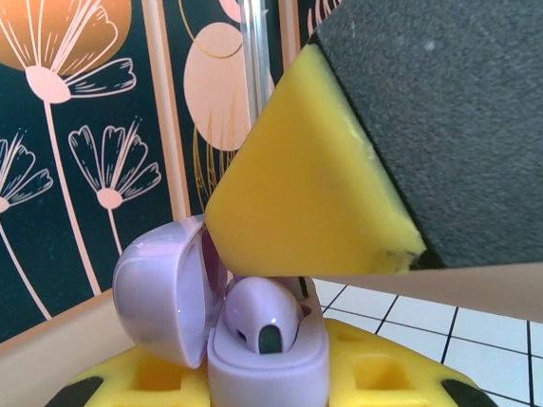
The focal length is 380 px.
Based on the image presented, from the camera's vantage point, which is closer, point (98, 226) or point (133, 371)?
point (133, 371)

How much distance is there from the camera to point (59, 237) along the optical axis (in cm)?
49.4

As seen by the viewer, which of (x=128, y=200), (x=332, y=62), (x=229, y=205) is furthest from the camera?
(x=128, y=200)

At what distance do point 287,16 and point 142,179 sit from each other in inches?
17.55

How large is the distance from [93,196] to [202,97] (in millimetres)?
285

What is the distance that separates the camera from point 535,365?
495mm

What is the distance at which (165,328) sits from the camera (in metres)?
0.062

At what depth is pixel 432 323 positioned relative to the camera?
601 millimetres

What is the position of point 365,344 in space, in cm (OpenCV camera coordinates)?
(1.9, 2.8, 7.6)

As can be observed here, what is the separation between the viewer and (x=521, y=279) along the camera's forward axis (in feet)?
2.120

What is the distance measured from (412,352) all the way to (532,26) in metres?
0.059

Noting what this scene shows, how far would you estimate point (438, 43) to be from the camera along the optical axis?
41mm

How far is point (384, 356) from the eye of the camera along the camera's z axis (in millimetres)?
72

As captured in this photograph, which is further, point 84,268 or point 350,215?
point 84,268

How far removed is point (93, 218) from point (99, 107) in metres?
0.159

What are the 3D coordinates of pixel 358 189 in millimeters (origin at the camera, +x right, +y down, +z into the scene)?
(11, -2, 49)

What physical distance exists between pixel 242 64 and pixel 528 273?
66.8 cm

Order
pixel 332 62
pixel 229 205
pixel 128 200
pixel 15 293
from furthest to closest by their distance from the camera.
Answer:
pixel 128 200
pixel 15 293
pixel 229 205
pixel 332 62

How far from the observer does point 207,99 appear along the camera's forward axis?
0.714m

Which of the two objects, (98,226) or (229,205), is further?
(98,226)

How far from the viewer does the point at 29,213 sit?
0.460 m

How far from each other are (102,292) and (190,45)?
44.5 centimetres

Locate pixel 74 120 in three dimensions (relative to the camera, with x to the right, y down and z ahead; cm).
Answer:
(-26.7, -11.3, 50.1)
